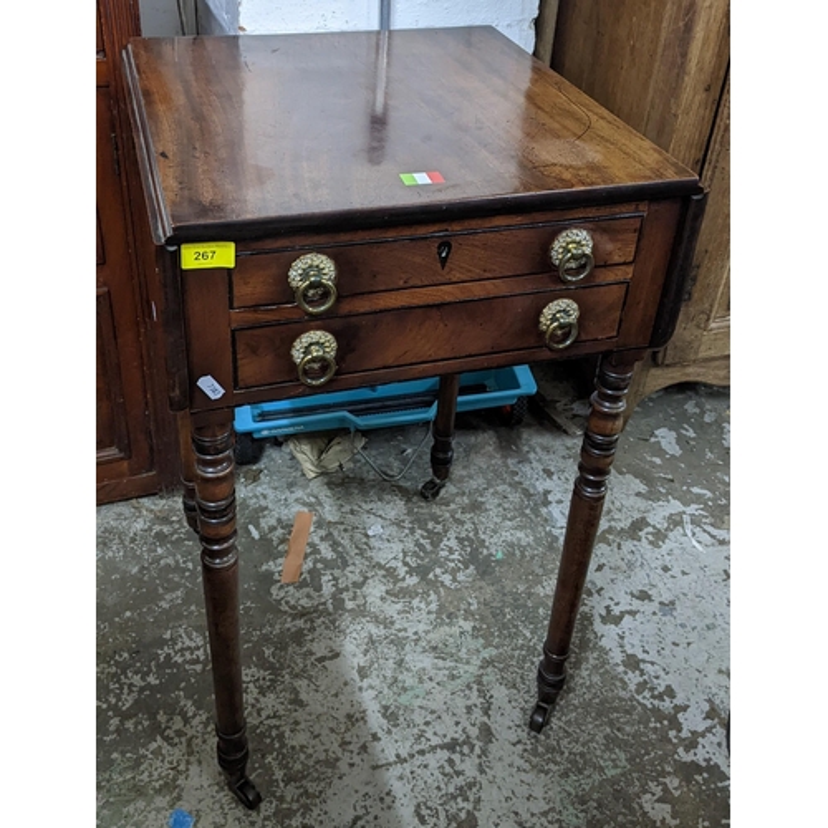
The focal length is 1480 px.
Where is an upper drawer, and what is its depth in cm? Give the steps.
Location: (434, 259)
Endpoints: (232, 282), (636, 239)
Size in pixels = √((636 − 232)² + (282 − 239)²) = 406 px
True size ≈ 37.9 cm
Distance = focal length × true size / size in pixels = 1480 × 37.9 / 406 = 138.2 cm
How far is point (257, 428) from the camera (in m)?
2.109
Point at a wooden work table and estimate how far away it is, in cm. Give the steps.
Location: (389, 259)
Endpoints: (171, 398), (615, 120)
Size in pixels = √((615 − 171)² + (398 − 120)²) = 524 px
True size ≈ 50.4 cm
Distance = focal length × true size / size in pixels = 1480 × 50.4 / 524 = 142.4 cm
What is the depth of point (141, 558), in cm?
198.0
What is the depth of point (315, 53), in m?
1.655
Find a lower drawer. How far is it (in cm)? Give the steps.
Location: (423, 333)
Endpoints: (234, 356), (621, 307)
Size in pixels = √((621 − 234)² + (356 − 307)²) = 390 px
True size ≈ 37.7 cm
Distance = focal length × true size / size in pixels = 1480 × 37.7 / 390 = 143.1 cm
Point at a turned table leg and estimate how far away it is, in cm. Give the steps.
Location: (222, 596)
Endpoints: (209, 424), (245, 805)
Size in pixels = √((245 − 209)² + (805 − 424)²) = 383 px
True size ≈ 38.7 cm
Distance = focal length × true size / size in pixels = 1480 × 38.7 / 383 = 149.5 cm
